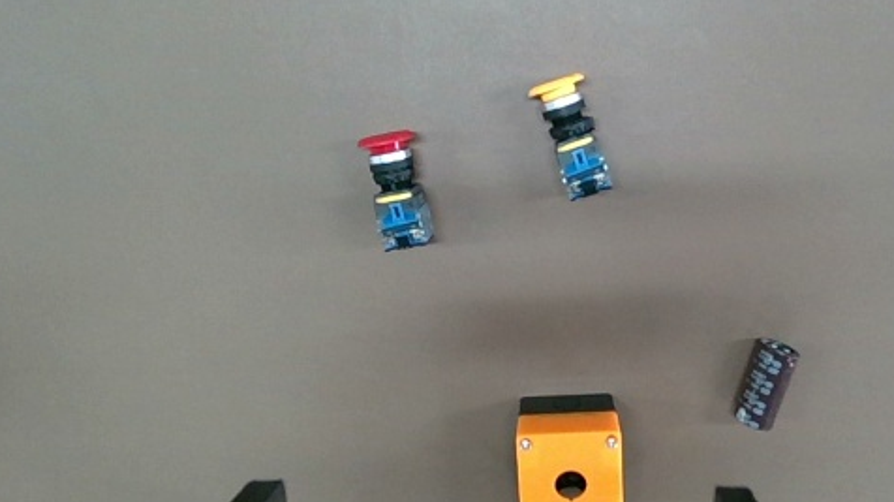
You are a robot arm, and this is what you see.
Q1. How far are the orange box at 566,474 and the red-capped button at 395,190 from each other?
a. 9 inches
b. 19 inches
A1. a. 9 inches

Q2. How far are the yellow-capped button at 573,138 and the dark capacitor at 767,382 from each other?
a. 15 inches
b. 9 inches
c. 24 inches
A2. b. 9 inches

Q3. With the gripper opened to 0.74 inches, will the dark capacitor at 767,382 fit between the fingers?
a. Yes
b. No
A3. b. No

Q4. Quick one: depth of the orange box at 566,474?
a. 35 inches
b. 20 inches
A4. b. 20 inches

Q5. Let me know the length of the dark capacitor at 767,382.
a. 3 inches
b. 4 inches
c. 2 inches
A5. a. 3 inches

